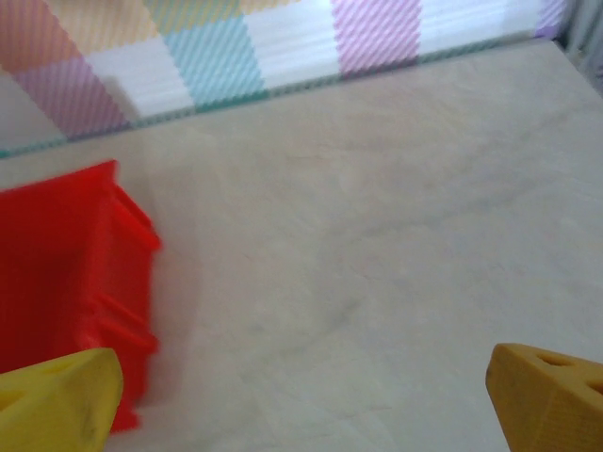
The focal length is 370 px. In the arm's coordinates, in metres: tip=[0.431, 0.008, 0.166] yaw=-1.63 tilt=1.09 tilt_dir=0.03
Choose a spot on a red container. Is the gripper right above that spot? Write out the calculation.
Red container: at (78, 244)
Spot straight below the gripper: (347, 436)
Error right in the picture: about -0.223 m
Error up in the picture: about 0.152 m
Picture right, in the arm's axes = (cos(yaw), sin(yaw)) = (cos(-1.63), sin(-1.63)) = (-0.059, -0.998)
Picture up, in the arm's axes = (-sin(yaw), cos(yaw)) = (0.998, -0.059)
Move = error right * picture right + error up * picture up = -0.223 * (-0.059, -0.998) + 0.152 * (0.998, -0.059) = (0.165, 0.214) m
Goal = tip + move = (0.431, 0.008) + (0.165, 0.214) = (0.596, 0.222) m
Distance to move = sqrt(0.165^2 + 0.214^2) = 0.270 m
Lined up (within 0.02 m)? 0.270 >= 0.02, so no
